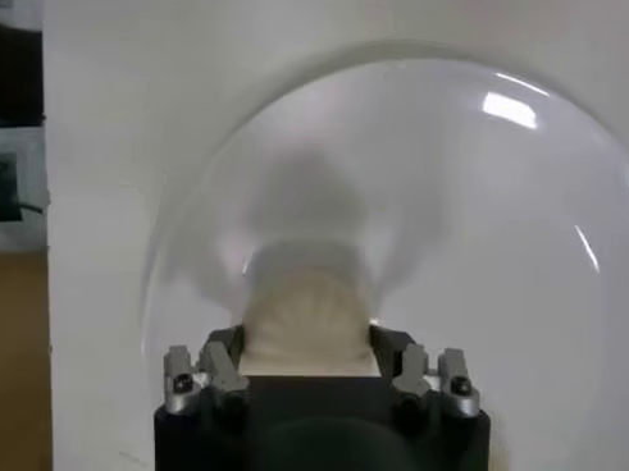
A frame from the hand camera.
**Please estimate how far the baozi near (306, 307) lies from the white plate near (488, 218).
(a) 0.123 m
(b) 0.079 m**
(a)

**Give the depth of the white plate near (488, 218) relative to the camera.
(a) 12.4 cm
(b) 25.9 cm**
(b)

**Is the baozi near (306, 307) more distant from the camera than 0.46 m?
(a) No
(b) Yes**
(a)

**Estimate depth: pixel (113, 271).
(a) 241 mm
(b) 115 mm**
(a)

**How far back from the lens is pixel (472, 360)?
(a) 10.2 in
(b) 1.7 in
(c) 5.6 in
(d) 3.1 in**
(a)

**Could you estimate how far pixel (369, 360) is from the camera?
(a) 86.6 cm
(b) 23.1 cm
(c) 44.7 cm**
(b)

